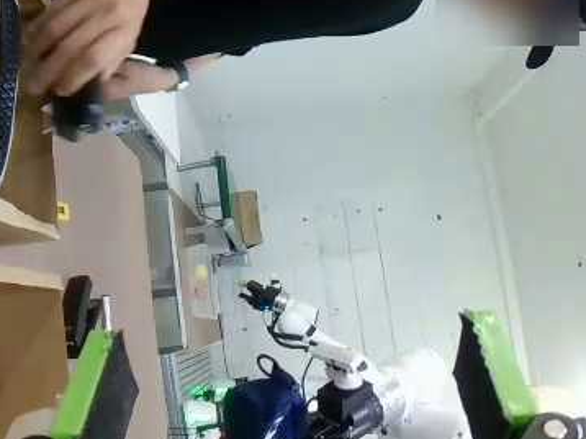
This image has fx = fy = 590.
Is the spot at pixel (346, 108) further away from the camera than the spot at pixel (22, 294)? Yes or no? yes
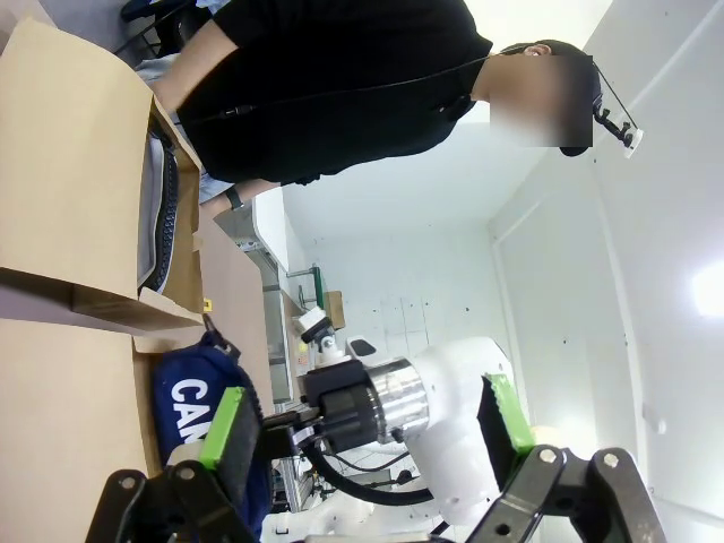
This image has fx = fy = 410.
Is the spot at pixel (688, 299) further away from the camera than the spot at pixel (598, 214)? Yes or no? no
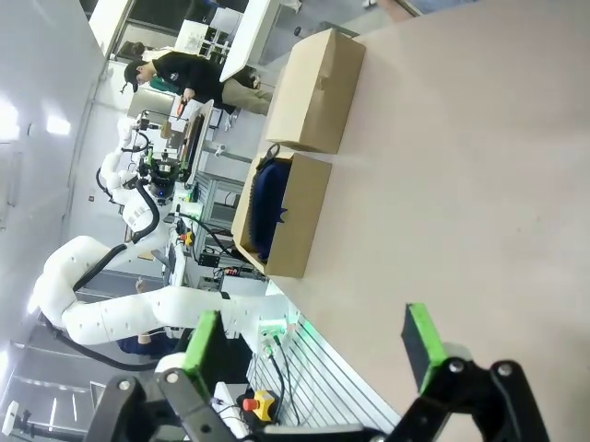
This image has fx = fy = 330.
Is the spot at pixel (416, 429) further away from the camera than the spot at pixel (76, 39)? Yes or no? no
